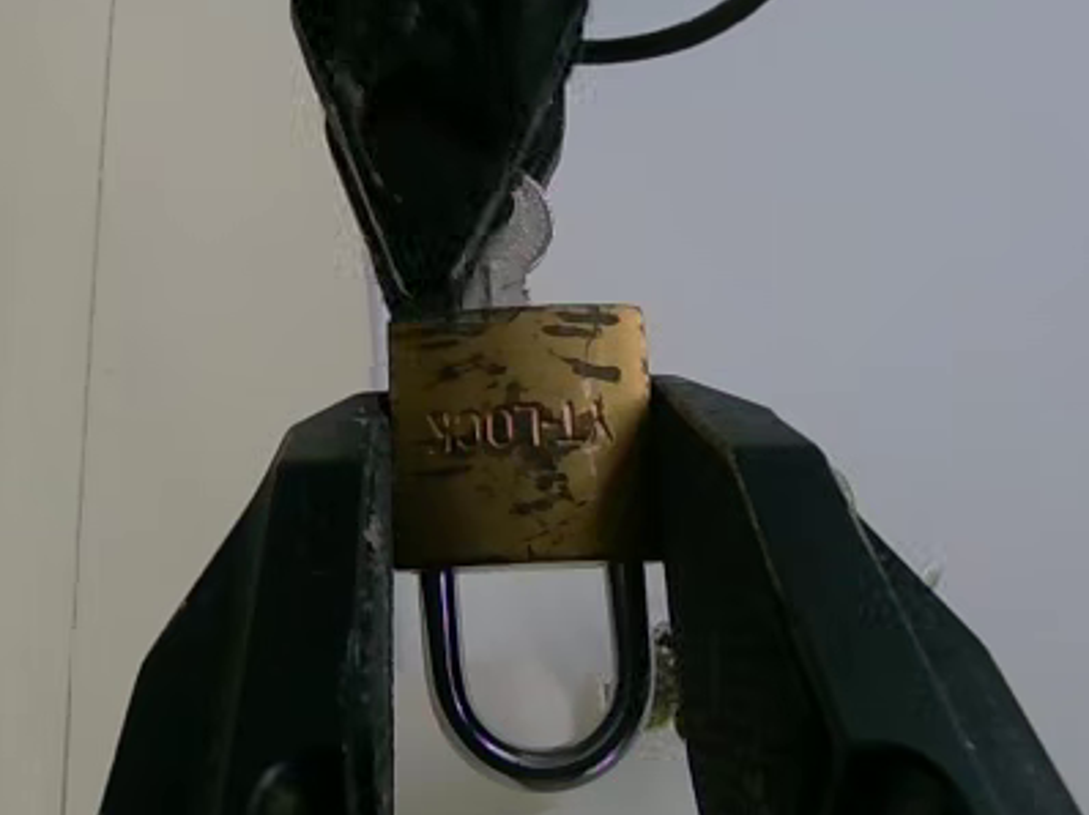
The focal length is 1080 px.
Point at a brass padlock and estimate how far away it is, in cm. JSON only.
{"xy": [515, 403], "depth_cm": 9.5}
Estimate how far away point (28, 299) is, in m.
0.325
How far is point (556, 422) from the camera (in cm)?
9.5
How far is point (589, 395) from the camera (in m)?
0.095
